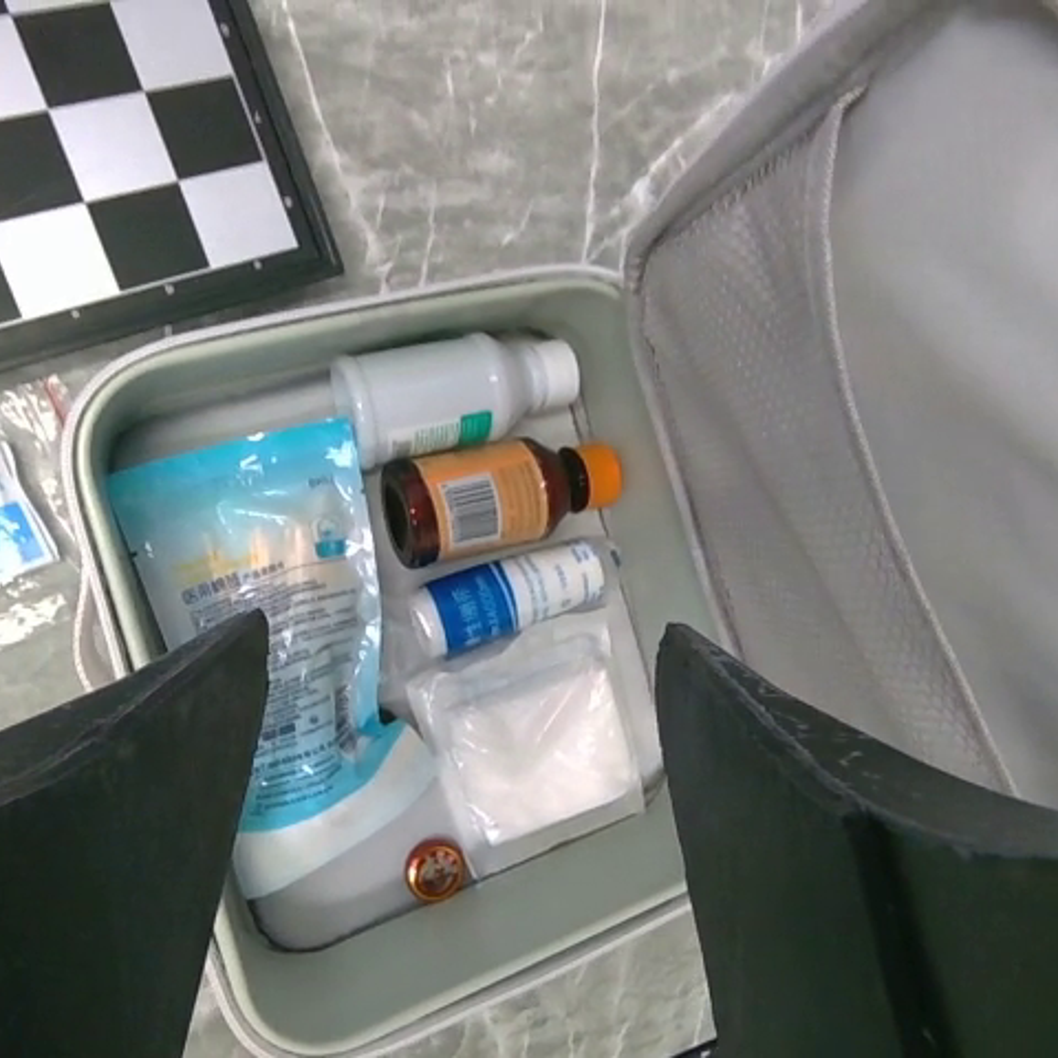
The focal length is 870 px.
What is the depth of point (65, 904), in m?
0.081
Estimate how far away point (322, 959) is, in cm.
35.7
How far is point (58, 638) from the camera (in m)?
0.338
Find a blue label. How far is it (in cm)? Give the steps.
Position in the image: (477, 605)
Opposite edges: (439, 619), (511, 593)
Size in the image = √((511 - 439)² + (619 - 593)²) = 77 px
Physical size ≈ 3.2 cm
Depth = focal length · physical size / size in the image = 870 · 3.2 / 77 = 36.2 cm
